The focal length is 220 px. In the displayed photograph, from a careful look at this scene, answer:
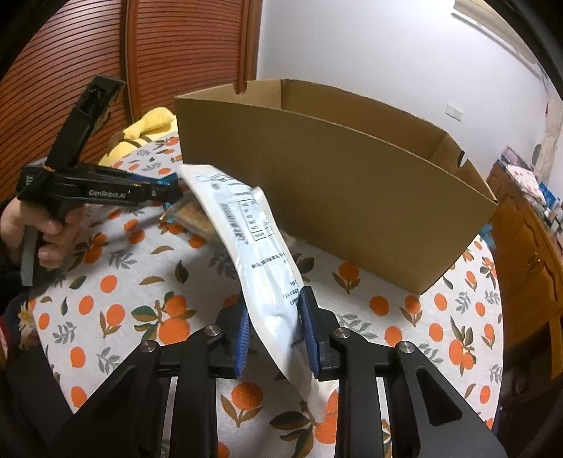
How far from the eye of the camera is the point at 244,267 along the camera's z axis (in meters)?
0.104

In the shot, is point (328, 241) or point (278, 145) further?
point (328, 241)

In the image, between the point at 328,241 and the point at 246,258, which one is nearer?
the point at 246,258

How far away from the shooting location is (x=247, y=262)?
0.106 meters

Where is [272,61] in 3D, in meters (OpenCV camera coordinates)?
(-0.028, -1.707, 1.669)

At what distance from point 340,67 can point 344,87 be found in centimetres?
20.2

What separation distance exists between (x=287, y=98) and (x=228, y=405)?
433 millimetres

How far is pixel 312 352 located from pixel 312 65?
7.221ft

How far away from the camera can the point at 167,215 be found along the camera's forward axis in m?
0.209

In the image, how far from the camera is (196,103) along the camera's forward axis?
0.545 ft

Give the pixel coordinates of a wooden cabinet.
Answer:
(528, 254)

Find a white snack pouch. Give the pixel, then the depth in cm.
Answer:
(253, 240), 11.4 cm

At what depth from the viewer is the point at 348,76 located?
1.476 m

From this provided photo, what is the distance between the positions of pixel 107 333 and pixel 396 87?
2.144 metres

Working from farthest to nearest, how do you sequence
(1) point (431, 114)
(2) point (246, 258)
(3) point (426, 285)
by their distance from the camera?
(1) point (431, 114) > (3) point (426, 285) > (2) point (246, 258)

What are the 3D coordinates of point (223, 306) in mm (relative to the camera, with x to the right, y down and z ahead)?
(-41, 58, 162)

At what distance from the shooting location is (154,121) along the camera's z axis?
545 mm

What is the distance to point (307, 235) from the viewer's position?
207 millimetres

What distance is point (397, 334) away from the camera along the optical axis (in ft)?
0.494

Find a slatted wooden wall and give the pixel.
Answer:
[141,53]
